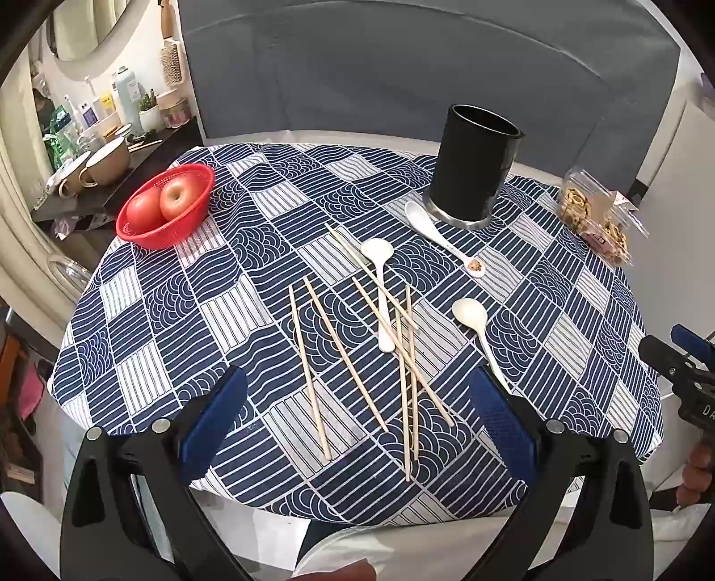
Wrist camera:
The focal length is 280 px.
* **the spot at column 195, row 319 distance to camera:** 282 mm.
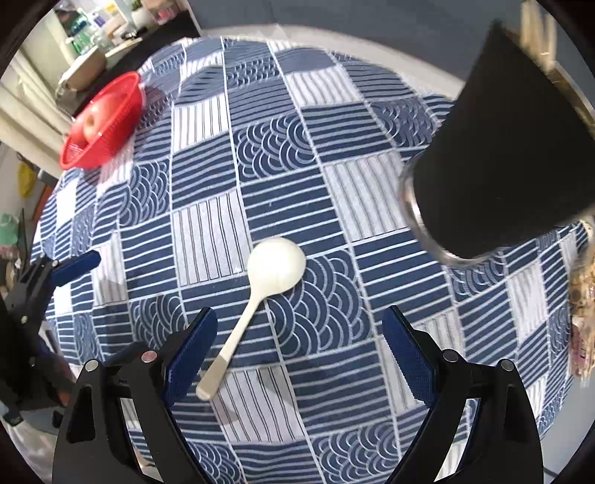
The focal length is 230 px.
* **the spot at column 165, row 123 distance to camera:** 228 mm.
